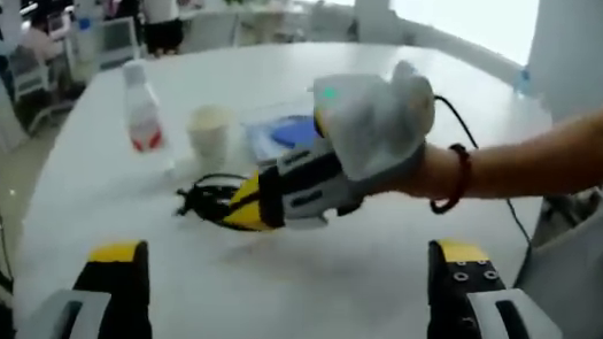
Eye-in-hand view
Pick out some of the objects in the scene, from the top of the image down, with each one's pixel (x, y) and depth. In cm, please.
1. white office chair: [116, 40], 164.3 cm
2. clear plastic bottle: [145, 126], 26.5 cm
3. beige paper cup: [208, 126], 31.0 cm
4. blue plastic packet: [300, 132], 43.3 cm
5. dark red bracelet: [464, 156], 17.2 cm

